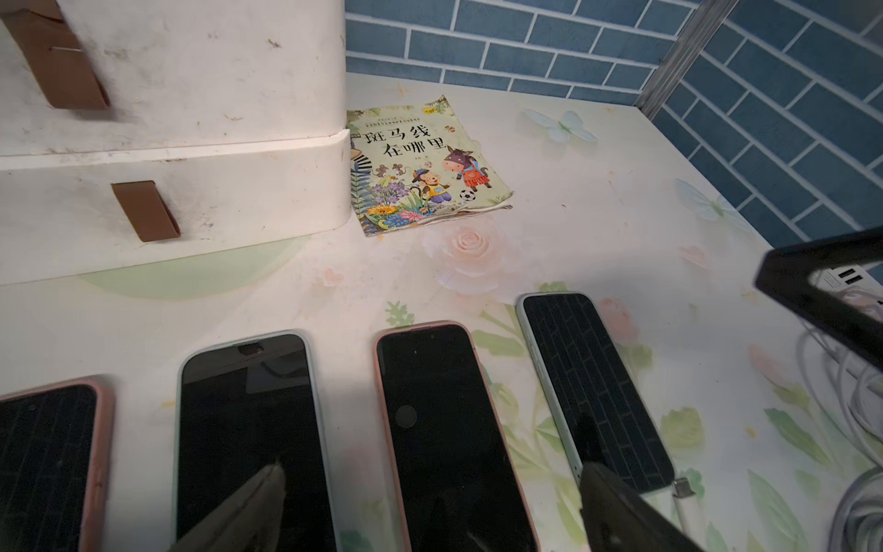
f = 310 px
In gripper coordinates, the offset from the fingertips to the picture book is 0.4 inches left, 1.8 inches up and 11.4 inches forward.
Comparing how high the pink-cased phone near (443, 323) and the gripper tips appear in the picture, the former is higher.
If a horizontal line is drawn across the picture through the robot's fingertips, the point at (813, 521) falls below it.
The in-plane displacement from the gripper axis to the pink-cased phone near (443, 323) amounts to 0.4 inches right and 1.4 inches down.
